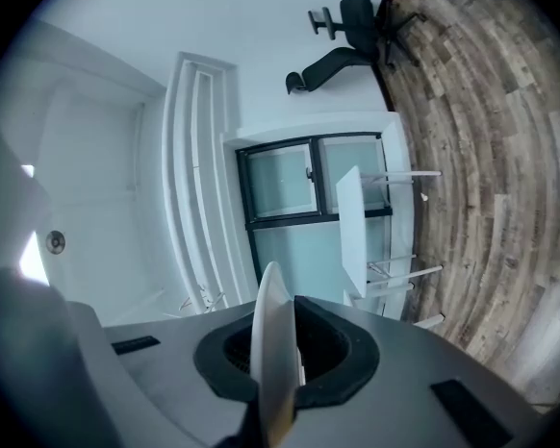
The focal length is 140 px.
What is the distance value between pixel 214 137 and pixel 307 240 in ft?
5.044

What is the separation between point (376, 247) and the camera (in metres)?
1.516

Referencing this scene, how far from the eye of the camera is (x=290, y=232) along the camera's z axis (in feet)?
5.499

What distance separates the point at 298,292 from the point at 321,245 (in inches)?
28.39

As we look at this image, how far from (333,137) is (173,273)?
8.407ft

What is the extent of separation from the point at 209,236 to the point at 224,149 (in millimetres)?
883

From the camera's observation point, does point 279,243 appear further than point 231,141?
Yes

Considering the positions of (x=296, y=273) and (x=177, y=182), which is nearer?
(x=177, y=182)

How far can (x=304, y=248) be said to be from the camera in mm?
1677

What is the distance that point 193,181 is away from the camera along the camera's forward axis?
1197 millimetres

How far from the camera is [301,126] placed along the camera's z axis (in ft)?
3.872

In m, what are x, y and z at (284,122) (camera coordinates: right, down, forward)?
(0.028, -0.923, 1.175)

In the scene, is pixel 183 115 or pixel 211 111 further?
pixel 211 111

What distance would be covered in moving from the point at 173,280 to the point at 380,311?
2.893m

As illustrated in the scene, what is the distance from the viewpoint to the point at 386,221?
4.716 feet

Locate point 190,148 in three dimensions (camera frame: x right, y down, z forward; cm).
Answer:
(-82.3, -68.6, 114.0)

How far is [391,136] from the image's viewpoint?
1.113 metres

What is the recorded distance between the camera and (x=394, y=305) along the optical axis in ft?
4.464

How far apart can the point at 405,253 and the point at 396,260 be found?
0.602 feet

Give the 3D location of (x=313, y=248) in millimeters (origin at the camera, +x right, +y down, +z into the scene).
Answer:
(388, 288, 1657)

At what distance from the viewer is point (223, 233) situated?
60.68 inches
